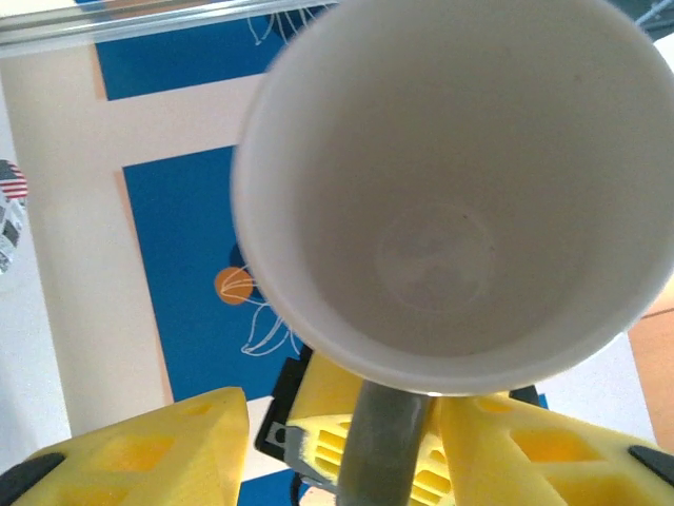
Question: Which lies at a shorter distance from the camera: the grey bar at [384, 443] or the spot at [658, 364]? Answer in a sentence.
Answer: Comparing the grey bar at [384, 443] with the spot at [658, 364], the nearer to the camera is the grey bar at [384, 443].

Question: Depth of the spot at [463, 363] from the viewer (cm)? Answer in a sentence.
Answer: The z-distance from the camera to the spot at [463, 363] is 6 cm.

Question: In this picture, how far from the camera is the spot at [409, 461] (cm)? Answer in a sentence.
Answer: The range from the camera to the spot at [409, 461] is 8 cm.

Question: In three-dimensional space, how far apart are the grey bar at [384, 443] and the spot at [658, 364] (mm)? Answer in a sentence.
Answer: Measured point to point, the grey bar at [384, 443] and the spot at [658, 364] are 1160 mm apart.

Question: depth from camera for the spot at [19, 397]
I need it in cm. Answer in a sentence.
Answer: The spot at [19, 397] has a depth from the camera of 50 cm.

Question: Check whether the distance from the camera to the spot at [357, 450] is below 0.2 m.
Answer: yes

